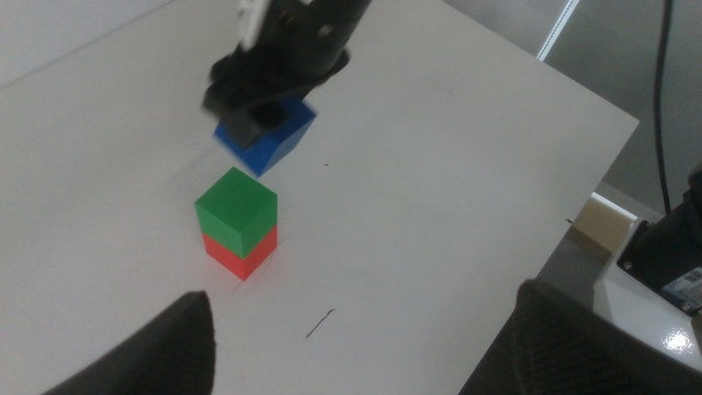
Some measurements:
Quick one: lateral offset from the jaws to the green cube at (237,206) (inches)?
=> left: 3.9
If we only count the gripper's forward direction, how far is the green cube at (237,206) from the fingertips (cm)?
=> 28.7
